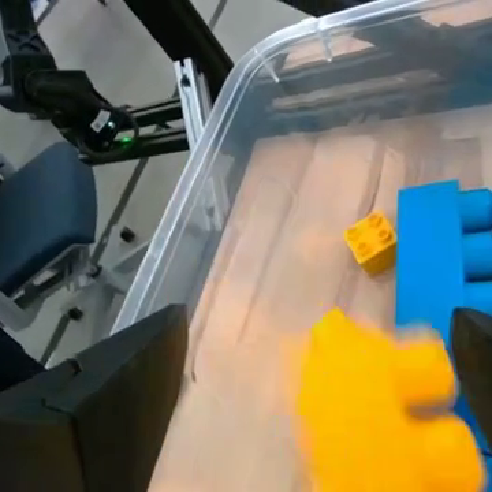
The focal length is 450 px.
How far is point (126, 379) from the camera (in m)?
0.073
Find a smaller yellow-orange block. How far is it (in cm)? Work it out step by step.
Location: (371, 238)
Opposite edges: (362, 220), (386, 268)
Apparent span = √((386 − 362)² + (268 − 220)²) = 54 px
Real span ≈ 3.7 cm
Distance from the camera = focal length × real span / apparent span = 450 × 3.7 / 54 = 30.8 cm
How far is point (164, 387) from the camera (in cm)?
9.0
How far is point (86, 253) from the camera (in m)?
1.264
